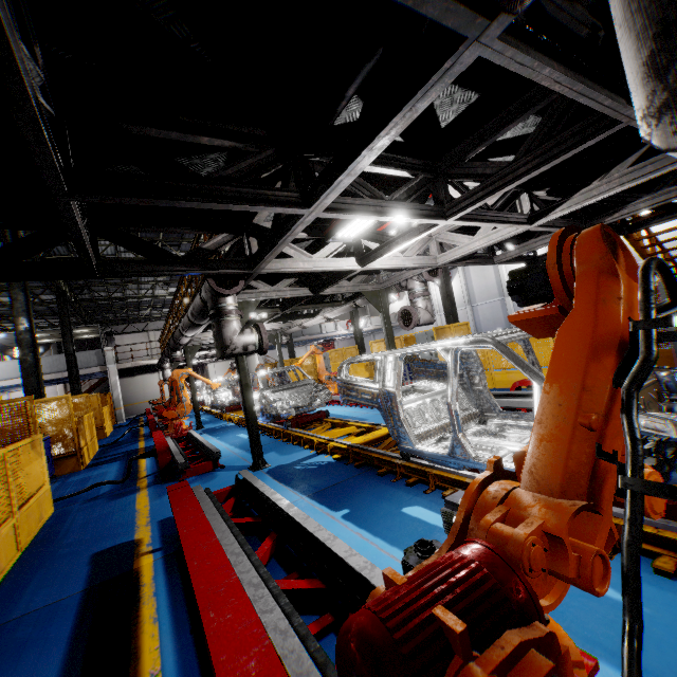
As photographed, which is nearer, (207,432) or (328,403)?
(207,432)

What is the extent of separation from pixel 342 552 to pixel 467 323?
38.9 ft

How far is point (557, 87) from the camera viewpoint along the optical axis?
2227mm

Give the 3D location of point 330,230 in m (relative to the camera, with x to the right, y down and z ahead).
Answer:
(-0.13, -1.76, 5.48)

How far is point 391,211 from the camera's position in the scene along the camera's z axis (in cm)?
403

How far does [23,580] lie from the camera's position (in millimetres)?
4016

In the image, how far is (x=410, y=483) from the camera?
454cm

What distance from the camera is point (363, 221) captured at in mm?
5180

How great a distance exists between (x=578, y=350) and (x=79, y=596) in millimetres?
4910

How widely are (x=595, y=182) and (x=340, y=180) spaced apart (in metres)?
4.06

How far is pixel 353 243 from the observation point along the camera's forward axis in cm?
627

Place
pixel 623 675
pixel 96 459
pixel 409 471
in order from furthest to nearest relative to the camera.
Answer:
pixel 96 459 > pixel 409 471 > pixel 623 675

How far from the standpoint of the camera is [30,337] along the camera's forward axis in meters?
10.9

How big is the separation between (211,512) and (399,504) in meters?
2.25

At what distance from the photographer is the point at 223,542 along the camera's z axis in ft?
10.6

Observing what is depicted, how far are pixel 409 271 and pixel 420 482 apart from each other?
4909 mm

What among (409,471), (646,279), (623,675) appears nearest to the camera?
(623,675)

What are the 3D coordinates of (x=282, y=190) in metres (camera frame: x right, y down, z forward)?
(-0.53, -1.41, 3.23)

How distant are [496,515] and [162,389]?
25.6 meters

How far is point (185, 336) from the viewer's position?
971 centimetres

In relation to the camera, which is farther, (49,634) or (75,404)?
(75,404)

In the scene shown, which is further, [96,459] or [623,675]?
[96,459]

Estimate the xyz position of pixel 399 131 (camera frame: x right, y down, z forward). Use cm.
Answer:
(43, -145, 238)
